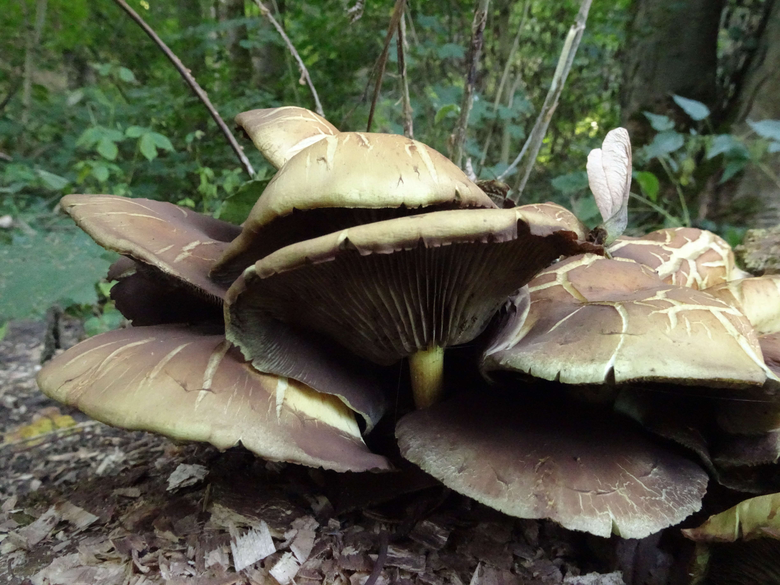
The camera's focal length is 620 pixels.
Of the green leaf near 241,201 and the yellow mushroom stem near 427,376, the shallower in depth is the yellow mushroom stem.
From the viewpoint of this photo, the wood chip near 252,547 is 13.0 cm away.
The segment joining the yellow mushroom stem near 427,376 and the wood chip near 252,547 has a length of 5.2 cm.
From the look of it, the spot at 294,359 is 13.2 cm from the camera.
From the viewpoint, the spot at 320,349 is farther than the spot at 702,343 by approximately 2.9 cm.
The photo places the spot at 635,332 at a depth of 11.0 cm.
